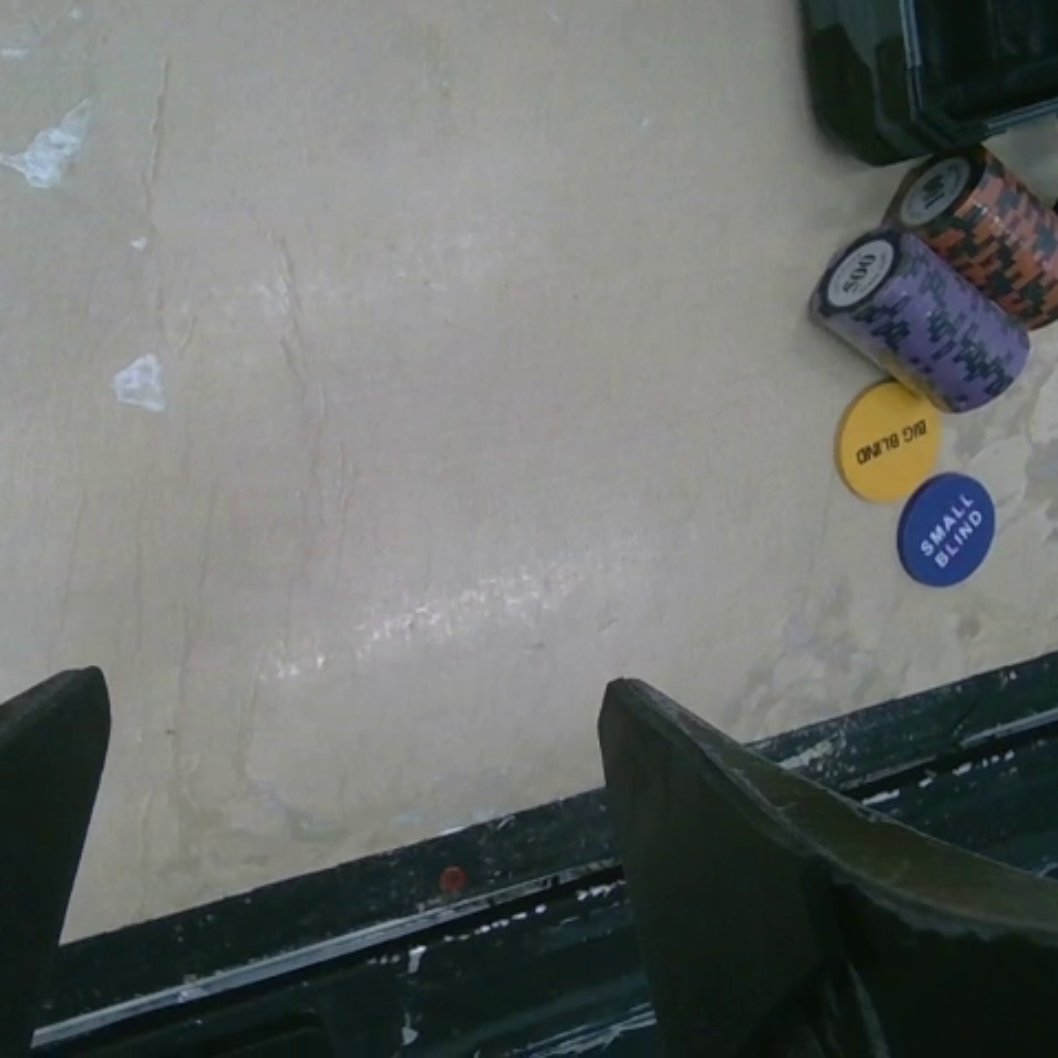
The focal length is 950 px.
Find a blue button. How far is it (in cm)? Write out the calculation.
Position in the image: (948, 519)
Edges: (946, 474), (946, 585)
Apparent size = 585 - 474 = 111 px
Real size ≈ 4.7 cm
Depth = focal length * real size / apparent size = 950 * 4.7 / 111 = 40.2 cm
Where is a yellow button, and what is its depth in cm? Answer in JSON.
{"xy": [891, 419], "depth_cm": 37.4}
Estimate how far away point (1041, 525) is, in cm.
41.1
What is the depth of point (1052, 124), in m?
0.371
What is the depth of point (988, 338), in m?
0.334
